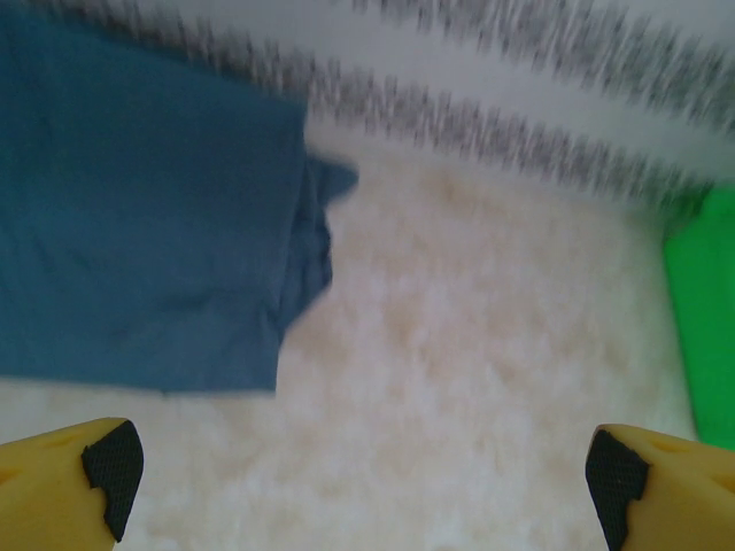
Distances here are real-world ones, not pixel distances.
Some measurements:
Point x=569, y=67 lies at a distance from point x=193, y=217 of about 37.3cm.
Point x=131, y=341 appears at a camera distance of 28.6cm.
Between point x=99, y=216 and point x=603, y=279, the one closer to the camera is point x=99, y=216.
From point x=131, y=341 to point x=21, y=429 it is 13.0cm.
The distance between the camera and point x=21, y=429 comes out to 32.6cm.
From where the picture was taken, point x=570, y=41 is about 40.3cm away.
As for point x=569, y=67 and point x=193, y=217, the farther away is point x=569, y=67.
